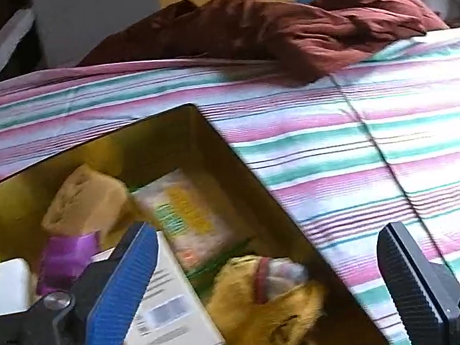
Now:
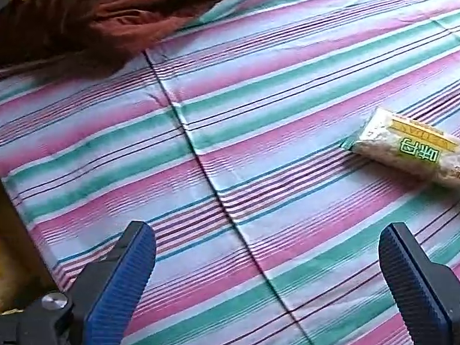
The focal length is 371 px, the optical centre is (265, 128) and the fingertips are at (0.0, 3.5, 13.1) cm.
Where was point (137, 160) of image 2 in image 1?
[338, 159]
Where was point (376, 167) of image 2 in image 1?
out of view
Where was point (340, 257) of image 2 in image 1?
out of view
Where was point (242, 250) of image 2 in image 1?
[427, 238]
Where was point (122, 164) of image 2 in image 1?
[325, 159]
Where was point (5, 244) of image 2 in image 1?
[213, 206]
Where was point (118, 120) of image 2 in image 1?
[316, 125]
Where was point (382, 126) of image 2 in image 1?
out of view
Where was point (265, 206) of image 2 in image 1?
[442, 208]
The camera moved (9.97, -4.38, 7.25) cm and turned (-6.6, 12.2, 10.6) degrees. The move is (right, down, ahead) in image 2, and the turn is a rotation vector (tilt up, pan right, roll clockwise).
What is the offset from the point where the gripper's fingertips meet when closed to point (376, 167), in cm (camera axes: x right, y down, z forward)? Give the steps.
In image 1: out of view, so can't triangulate
Depth by eye ≈ 28.8 cm
Right of the camera ≈ 8.9 cm
Down from the camera ≈ 3.2 cm
From the fingertips = (right, down, depth) − fingertips = (8.9, 3.2, 28.8) − (0.0, 3.5, 13.1) = (8.9, -0.3, 15.7) cm
Between the fingers? no
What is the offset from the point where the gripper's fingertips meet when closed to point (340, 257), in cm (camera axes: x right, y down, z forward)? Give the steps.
In image 1: out of view, so can't triangulate
Depth by eye ≈ 23.3 cm
Right of the camera ≈ 5.0 cm
Down from the camera ≈ 8.7 cm
From the fingertips = (right, down, depth) − fingertips = (5.0, 8.7, 23.3) − (0.0, 3.5, 13.1) = (5.0, 5.2, 10.2) cm
Between the fingers? no
